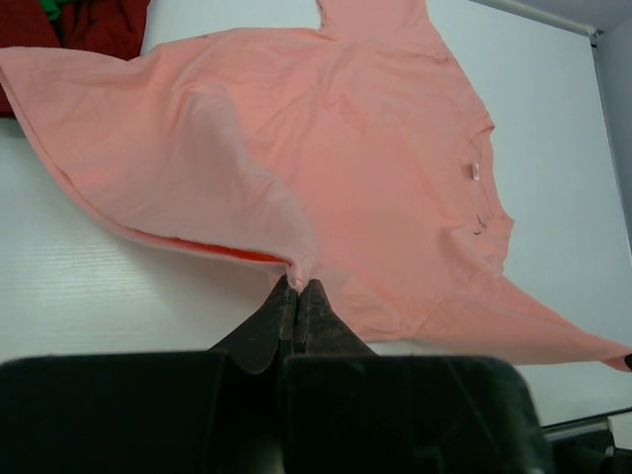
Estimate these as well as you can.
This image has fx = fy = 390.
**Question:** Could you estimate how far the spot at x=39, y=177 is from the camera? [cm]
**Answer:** I'd say 38.0 cm.

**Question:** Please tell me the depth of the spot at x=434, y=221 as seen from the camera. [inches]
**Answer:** The depth is 21.2 in.

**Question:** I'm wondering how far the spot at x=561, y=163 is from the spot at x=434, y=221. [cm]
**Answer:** Best guess: 31.2 cm.

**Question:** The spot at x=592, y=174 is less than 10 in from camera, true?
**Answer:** No

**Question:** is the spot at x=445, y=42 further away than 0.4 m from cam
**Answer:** Yes

